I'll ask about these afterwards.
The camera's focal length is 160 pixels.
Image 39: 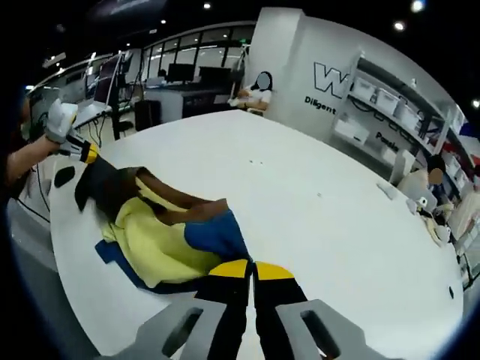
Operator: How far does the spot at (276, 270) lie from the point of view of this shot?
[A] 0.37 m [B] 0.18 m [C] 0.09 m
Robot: [C] 0.09 m
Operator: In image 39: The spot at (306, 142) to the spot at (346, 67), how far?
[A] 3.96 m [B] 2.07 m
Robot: [B] 2.07 m
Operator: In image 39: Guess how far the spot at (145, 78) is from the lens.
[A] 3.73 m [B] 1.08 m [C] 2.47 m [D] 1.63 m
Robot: [A] 3.73 m
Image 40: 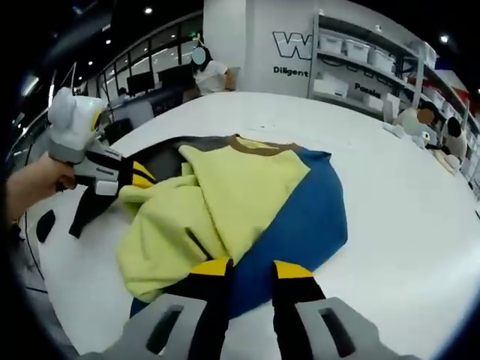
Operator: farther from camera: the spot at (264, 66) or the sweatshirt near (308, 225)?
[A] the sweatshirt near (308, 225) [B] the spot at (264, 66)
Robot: [B] the spot at (264, 66)
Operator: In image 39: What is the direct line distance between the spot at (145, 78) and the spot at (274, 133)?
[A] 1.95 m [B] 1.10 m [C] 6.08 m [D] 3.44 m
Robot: [C] 6.08 m
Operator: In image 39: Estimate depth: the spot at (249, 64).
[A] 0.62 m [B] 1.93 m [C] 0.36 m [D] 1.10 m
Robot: [B] 1.93 m
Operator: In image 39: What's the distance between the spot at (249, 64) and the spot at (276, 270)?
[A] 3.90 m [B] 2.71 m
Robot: [B] 2.71 m
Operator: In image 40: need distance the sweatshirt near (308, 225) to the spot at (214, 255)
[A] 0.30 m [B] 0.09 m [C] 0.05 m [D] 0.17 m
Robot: [B] 0.09 m
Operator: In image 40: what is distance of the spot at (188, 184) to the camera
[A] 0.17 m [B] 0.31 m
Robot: [A] 0.17 m
